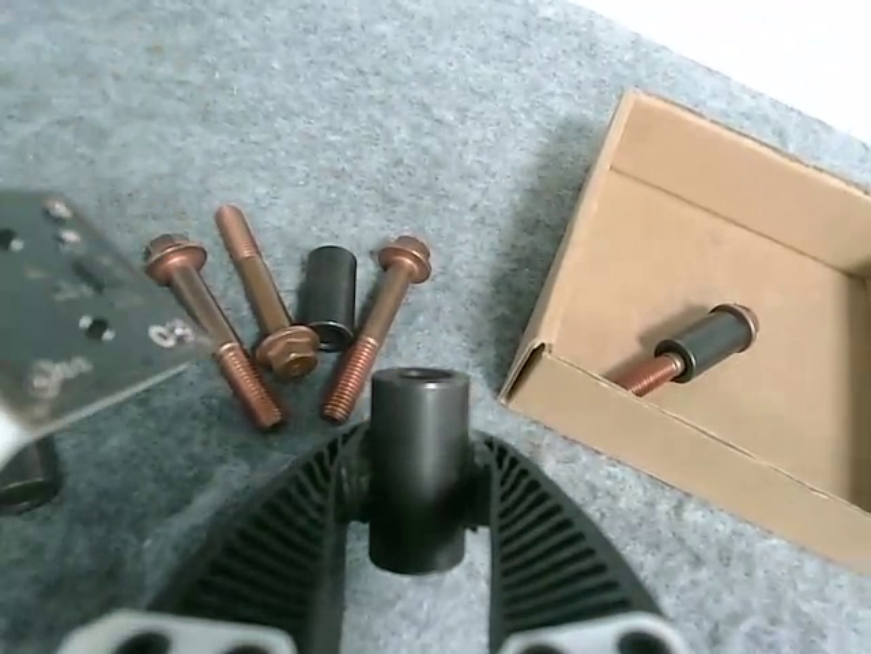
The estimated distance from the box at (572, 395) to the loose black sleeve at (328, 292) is 8.5 cm.
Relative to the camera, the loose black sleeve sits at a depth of 20.2 cm.
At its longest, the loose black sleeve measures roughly 3.7 cm.
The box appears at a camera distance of 18.8 cm.
